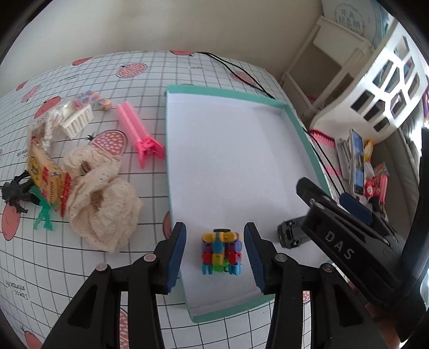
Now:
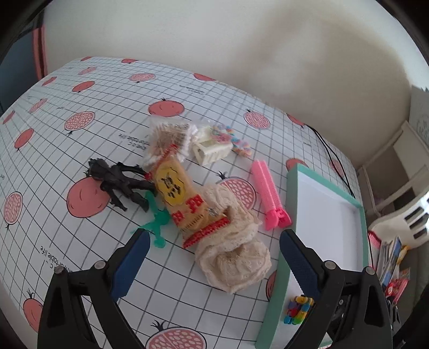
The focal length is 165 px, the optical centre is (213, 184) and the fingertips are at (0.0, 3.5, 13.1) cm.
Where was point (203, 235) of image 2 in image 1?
[65, 200]
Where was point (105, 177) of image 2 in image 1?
[9, 194]
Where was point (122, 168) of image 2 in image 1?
[18, 180]
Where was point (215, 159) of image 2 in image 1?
[81, 126]
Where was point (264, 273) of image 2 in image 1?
[131, 216]
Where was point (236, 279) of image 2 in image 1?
[106, 234]
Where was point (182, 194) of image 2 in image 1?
[39, 173]
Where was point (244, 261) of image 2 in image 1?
[103, 211]
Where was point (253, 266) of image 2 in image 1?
[112, 213]
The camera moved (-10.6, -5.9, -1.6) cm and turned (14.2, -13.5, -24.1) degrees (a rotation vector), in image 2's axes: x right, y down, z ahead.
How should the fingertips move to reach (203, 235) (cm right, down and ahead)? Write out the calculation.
Match in image 1: (65, 200)
Lens distortion: too large to triangulate
Depth ≈ 15.8 cm
Right of the camera = (x − centre x) × depth ÷ focal length = (203 − 213) × 15.8 ÷ 165 = -1.0 cm
Down from the camera = (y − centre y) × depth ÷ focal length = (235 − 184) × 15.8 ÷ 165 = 4.9 cm
From the fingertips = (right, down, depth) − fingertips = (-1.0, 4.9, 15.8) − (0.0, 3.5, 13.1) = (-1.0, 1.4, 2.7) cm
Would the fingertips close on that exact spot? no
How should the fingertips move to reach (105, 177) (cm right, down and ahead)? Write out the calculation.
Match in image 1: (9, 194)
Lens distortion: too large to triangulate
Depth ≈ 16.7 cm
Right of the camera ≈ -13.0 cm
Down from the camera ≈ -0.9 cm
From the fingertips = (right, down, depth) − fingertips = (-13.0, -0.9, 16.7) − (0.0, 3.5, 13.1) = (-13.0, -4.4, 3.6) cm
Would the fingertips close on that exact spot? no
